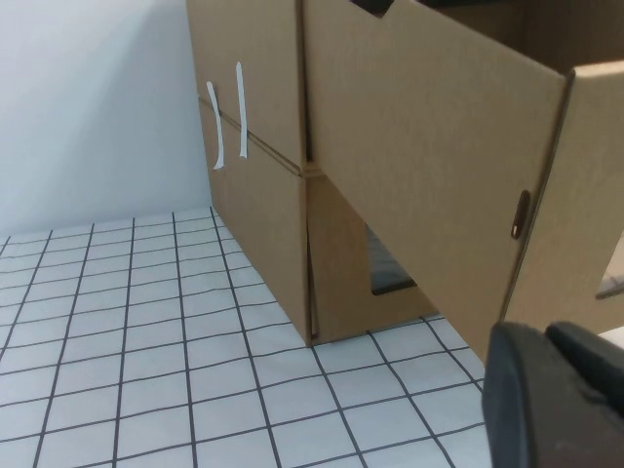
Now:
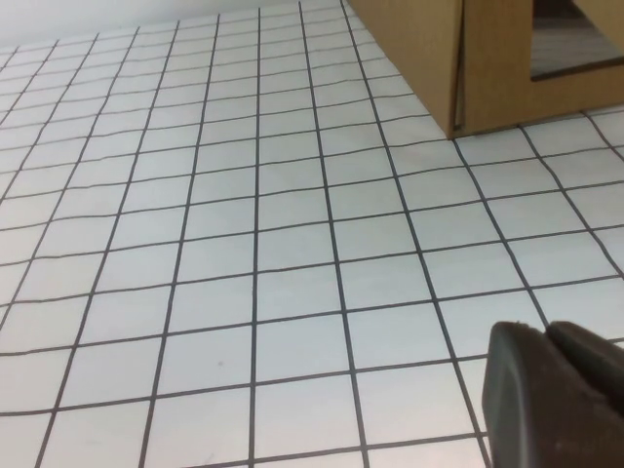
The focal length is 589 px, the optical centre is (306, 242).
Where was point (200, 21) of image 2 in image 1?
[73, 231]
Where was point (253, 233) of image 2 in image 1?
[111, 462]
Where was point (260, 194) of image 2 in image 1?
[122, 416]
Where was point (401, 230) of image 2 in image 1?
[263, 448]
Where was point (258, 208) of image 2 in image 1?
[119, 432]
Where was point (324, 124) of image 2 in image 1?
[191, 335]
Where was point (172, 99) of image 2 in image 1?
[36, 314]
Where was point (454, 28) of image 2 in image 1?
[302, 254]
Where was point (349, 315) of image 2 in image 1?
out of view
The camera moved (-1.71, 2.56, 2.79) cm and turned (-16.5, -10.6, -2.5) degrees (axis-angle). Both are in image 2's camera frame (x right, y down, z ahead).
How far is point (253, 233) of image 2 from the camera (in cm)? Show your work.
Same point in image 1: (111, 462)
Lens distortion: small
With the camera's turn undone = (111, 462) rotated by (16.5, 10.6, 2.5) degrees = (230, 272)
Shift in y = 272 - 233 = 39 px
Pixels from centre = 272 - 242 = 30 px
Depth = (focal length * move down - pixels from centre * move ahead) / shift = (589 * 2.56 - 30 * 2.79) / 39 = (1507.84 - 83.7) / 39 = 1424.14 / 39 = 36.5 cm
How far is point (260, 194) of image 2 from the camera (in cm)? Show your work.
Same point in image 1: (122, 416)
Lens distortion: small
With the camera's turn undone = (122, 416) rotated by (16.5, 10.6, 2.5) degrees = (238, 233)
Shift in y = 233 - 194 = 39 px
Pixels from centre = 233 - 242 = -9 px
Depth = (focal length * move down - pixels from centre * move ahead) / shift = (589 * 2.56 - (-9) * 2.79) / 39 = (1507.84 - (-25.11)) / 39 = 1532.95 / 39 = 39.3 cm
